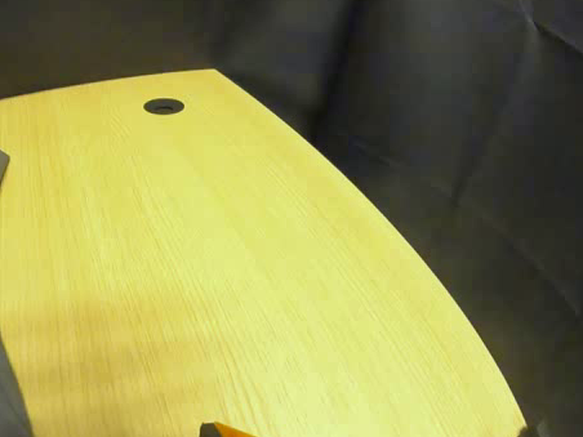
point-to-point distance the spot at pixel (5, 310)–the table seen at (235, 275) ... 6.7 in.
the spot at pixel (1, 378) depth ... 7.2 in.
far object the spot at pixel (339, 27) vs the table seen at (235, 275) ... The spot at pixel (339, 27).
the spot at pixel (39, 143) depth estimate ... 16.0 in.
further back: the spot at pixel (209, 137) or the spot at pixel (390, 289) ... The spot at pixel (209, 137).
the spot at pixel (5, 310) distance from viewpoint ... 8.9 in.
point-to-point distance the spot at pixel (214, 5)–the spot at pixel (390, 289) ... 20.1 in.
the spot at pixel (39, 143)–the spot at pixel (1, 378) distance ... 13.1 in.
